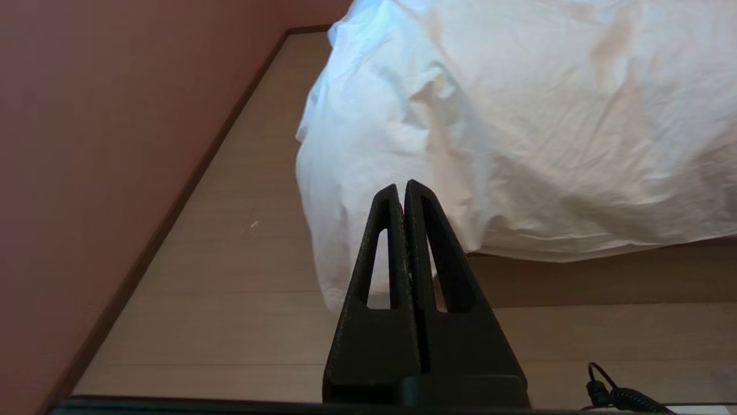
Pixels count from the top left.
Q1. At what distance from the camera does the surface at (672, 151) appear?
A1. 456 millimetres

Q2. At what distance from the camera does the surface at (61, 282) appear?
A2. 844 millimetres

Q3. At what distance from the camera does the surface at (204, 357) appear?
A3. 878 millimetres

Q4. At what distance from the camera does the surface at (271, 135) appear?
A4. 1595 millimetres

Q5. At what distance from the camera does the surface at (152, 293) appear?
A5. 1033 millimetres

Q6. At what distance from the camera does the surface at (73, 280) appear?
A6. 877 millimetres

Q7. Compute the depth of the surface at (699, 78) in camera coordinates.
A7. 444 millimetres

Q8. Calculate the distance from the surface at (699, 78) to the surface at (61, 282).
A8. 1193 millimetres

